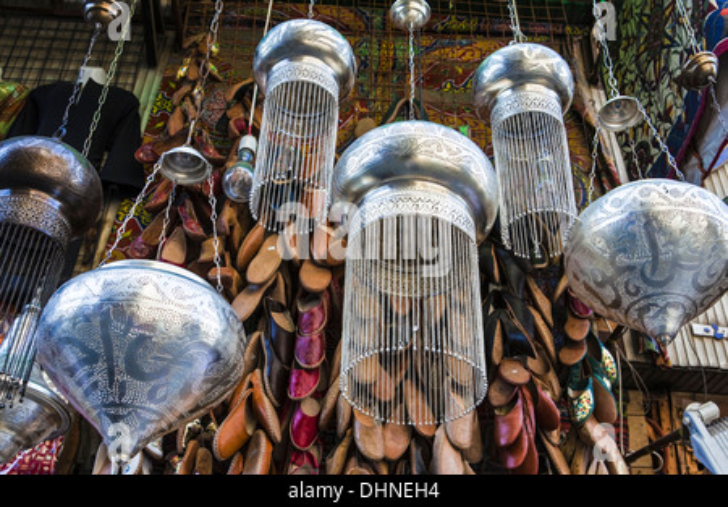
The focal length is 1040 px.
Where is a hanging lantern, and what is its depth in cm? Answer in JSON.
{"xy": [413, 272], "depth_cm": 172.6}
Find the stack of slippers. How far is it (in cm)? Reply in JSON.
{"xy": [523, 420], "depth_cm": 217.5}
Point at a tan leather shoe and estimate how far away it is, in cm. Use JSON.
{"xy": [235, 430], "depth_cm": 211.9}
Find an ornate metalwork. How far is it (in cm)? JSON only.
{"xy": [139, 350], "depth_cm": 158.2}
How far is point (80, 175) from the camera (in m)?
1.944
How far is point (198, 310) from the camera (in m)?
1.635
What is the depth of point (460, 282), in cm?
173.1
